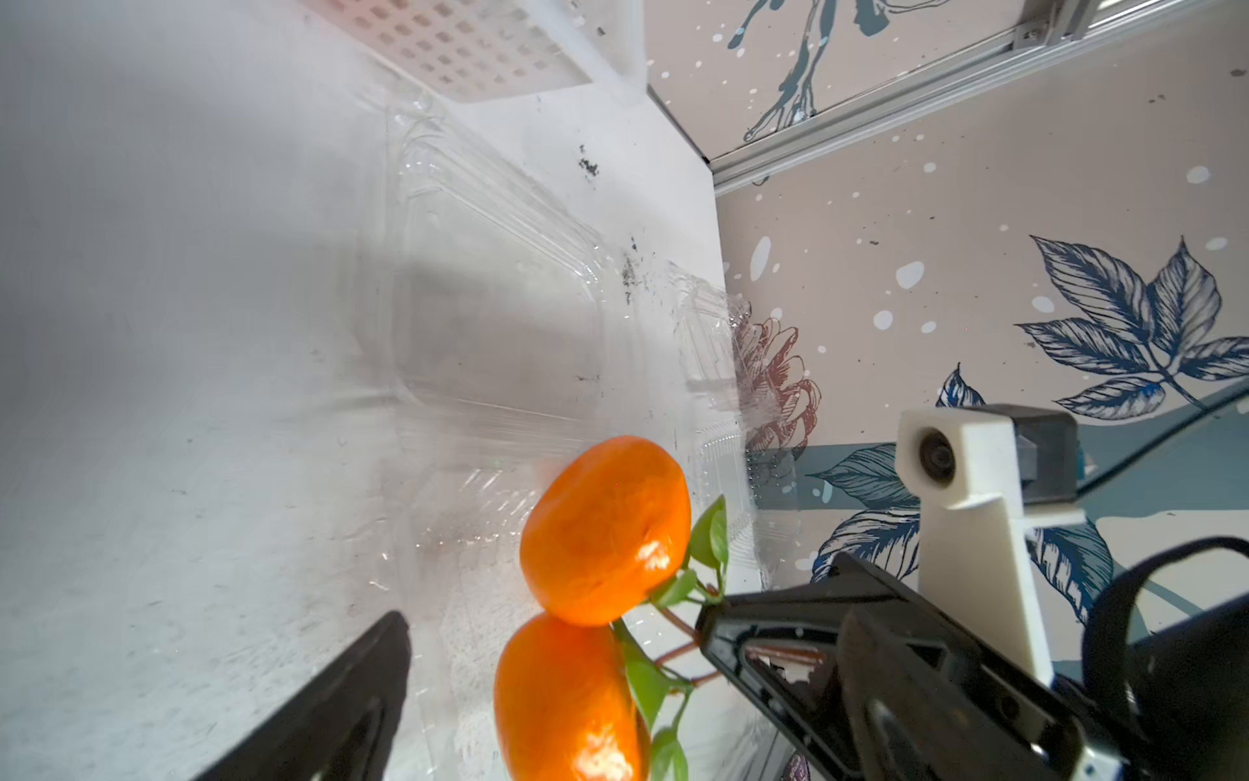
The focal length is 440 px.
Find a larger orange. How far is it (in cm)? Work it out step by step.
Position in the image: (605, 541)
Endpoints: (535, 596), (680, 466)
Size in pixels = sqrt((680 - 535)^2 + (596 - 466)^2) = 195 px
Actual size ≈ 6.3 cm
Distance from the camera = focal length * actual size / size in pixels = 440 * 6.3 / 195 = 14.2 cm
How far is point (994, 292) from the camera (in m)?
0.522
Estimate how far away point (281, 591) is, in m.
0.158
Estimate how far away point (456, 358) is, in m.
0.234
